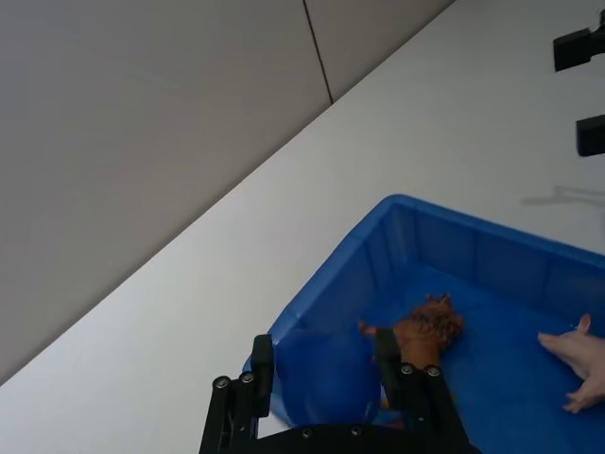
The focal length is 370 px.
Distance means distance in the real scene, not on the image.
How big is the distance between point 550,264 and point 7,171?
429mm

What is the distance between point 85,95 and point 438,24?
587 millimetres

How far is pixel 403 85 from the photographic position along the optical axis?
54.7 cm

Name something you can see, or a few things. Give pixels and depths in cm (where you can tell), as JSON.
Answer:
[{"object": "blue doll", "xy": [321, 374]}, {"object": "box wall", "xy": [445, 251], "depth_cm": 28.9}]

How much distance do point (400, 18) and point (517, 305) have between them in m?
0.527

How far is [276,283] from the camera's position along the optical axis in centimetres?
36.4

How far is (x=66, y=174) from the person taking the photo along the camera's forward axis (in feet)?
1.168

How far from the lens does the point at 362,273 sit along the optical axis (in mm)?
288

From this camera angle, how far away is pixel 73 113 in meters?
0.343

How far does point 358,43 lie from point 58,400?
1.925ft

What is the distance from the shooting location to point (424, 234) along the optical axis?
0.292m

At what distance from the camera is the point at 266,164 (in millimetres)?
507

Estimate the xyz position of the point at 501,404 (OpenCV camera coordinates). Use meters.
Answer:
(0.126, 0.117, 0.235)

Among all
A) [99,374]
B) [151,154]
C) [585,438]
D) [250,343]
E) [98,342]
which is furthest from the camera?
[151,154]

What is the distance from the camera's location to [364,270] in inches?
11.33

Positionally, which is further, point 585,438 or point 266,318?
point 266,318

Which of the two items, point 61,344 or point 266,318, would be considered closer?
point 266,318

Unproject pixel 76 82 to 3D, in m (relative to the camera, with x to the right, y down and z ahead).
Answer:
(-0.208, -0.127, 0.337)
